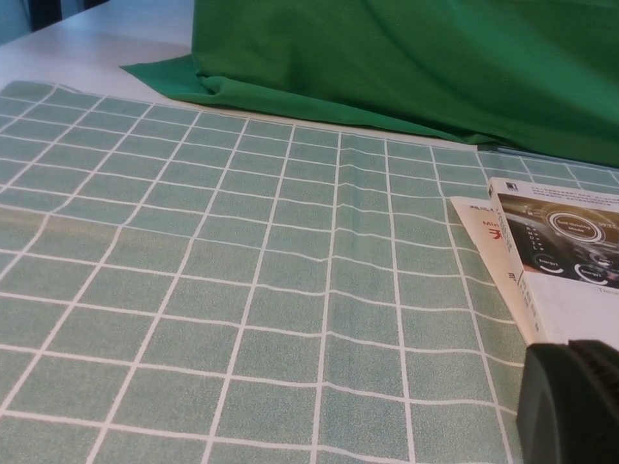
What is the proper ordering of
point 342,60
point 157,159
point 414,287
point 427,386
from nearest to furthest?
point 427,386 < point 414,287 < point 157,159 < point 342,60

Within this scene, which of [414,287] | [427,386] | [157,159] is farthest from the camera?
[157,159]

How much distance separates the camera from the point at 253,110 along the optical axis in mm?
524

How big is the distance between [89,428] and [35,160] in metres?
0.228

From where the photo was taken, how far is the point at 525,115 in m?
0.537

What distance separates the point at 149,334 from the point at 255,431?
0.243 ft

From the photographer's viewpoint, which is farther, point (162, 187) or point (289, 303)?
point (162, 187)

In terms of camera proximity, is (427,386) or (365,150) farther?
(365,150)

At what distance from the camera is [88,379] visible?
25.5 centimetres

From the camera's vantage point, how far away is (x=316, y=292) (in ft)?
1.058

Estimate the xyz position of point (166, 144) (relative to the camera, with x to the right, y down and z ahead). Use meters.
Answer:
(-0.108, -0.066, 0.449)

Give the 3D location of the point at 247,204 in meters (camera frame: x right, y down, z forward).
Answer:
(-0.041, -0.018, 0.392)

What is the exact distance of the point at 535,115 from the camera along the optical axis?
0.536m

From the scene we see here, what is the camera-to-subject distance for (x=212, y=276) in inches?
12.72

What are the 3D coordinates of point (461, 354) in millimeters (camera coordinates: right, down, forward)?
(78, 63, 293)

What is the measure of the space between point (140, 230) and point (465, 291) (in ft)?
0.639

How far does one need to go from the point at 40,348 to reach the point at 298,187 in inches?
8.20

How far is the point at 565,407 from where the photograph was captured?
9.1 cm

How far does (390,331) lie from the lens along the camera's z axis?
0.303m

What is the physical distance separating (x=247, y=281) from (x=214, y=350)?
0.056 m

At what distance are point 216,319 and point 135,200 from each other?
122 millimetres

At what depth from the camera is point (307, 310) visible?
12.16 inches

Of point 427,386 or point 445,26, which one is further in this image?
point 445,26
